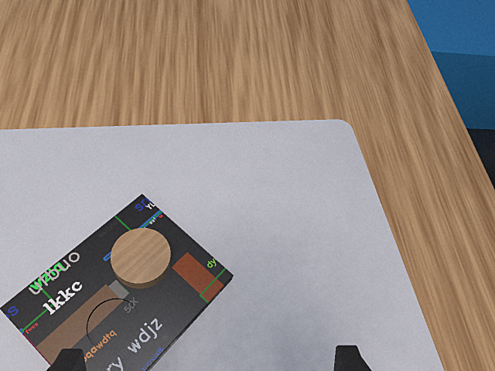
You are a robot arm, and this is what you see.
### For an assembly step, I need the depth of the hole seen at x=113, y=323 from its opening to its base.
0.3 centimetres.

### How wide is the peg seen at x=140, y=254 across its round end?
3.6 centimetres.

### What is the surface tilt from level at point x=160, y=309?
0°.

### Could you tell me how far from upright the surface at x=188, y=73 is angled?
90°.

